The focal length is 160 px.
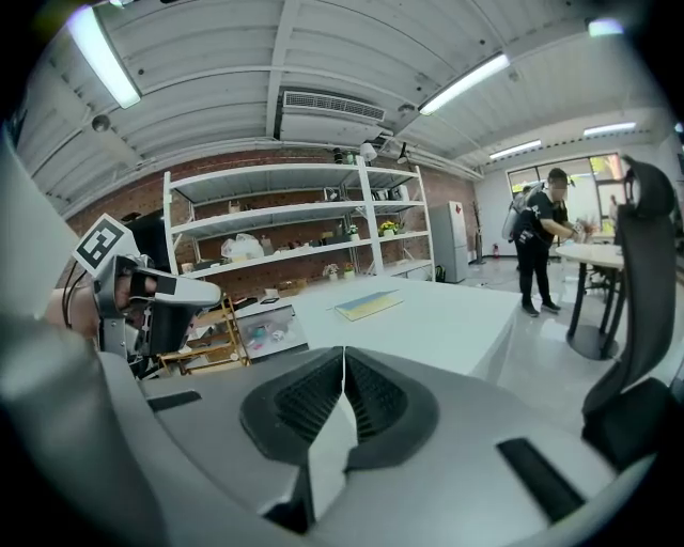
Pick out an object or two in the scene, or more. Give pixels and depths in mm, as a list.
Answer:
- table [460, 322]: 350 mm

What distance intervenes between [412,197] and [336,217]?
1822mm

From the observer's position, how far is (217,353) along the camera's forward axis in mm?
1131

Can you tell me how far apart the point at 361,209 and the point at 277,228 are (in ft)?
3.60

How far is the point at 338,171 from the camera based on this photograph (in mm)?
1698

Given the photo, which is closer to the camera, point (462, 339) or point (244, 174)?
point (462, 339)

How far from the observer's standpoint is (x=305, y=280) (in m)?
1.90

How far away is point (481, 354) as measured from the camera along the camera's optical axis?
0.744ft

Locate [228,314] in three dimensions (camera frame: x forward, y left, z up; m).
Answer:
(1.231, 1.014, -0.401)

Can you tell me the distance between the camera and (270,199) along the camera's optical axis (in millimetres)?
1898

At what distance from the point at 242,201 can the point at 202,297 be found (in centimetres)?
215.3

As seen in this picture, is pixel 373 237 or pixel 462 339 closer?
pixel 462 339

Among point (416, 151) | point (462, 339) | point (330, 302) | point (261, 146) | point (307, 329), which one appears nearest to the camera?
point (462, 339)

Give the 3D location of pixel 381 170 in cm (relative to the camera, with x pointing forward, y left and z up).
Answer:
(178.9, -46.8, 121.9)

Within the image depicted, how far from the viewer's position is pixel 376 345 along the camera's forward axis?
0.35m

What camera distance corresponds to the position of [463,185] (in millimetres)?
3840

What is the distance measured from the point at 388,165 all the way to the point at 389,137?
0.62 metres

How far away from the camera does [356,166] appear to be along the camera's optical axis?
5.397 feet
